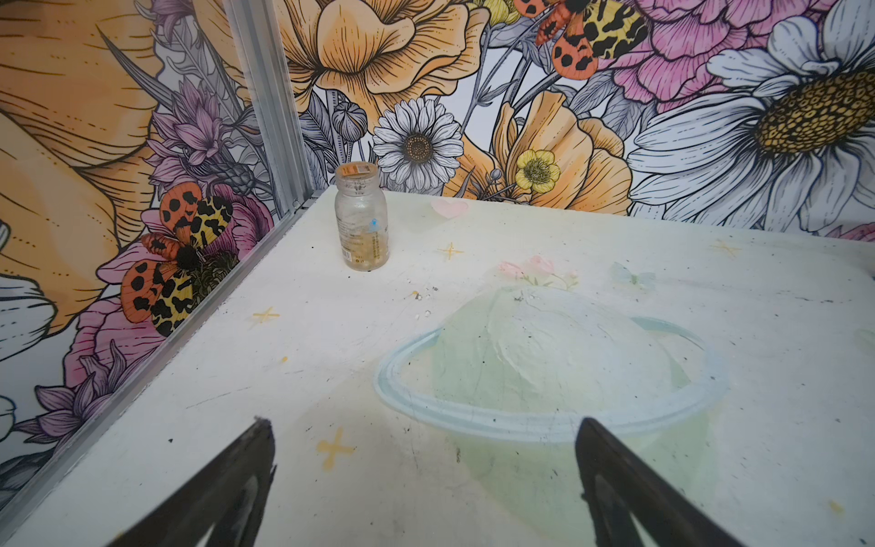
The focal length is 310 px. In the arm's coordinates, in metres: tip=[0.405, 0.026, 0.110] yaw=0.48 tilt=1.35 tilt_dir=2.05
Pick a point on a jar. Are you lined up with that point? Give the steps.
Jar: at (360, 202)
Spot straight below the gripper: (425, 530)
Error right in the image ~ -0.061 m
Error up in the image ~ 0.211 m
Image right, in the arm's axes = (cos(yaw), sin(yaw)) = (cos(0.48), sin(0.48)) = (0.887, 0.462)
Image up, in the arm's axes = (-sin(yaw), cos(yaw)) = (-0.462, 0.887)
Move = error right * image right + error up * image up = -0.061 * (0.887, 0.462) + 0.211 * (-0.462, 0.887) = (-0.152, 0.159) m
Target = tip + move = (0.405, 0.026) + (-0.152, 0.159) = (0.253, 0.185) m
Distance to move = sqrt((-0.152)**2 + 0.159**2) = 0.220 m
Lined up (within 0.02 m)? 0.220 >= 0.02, so no
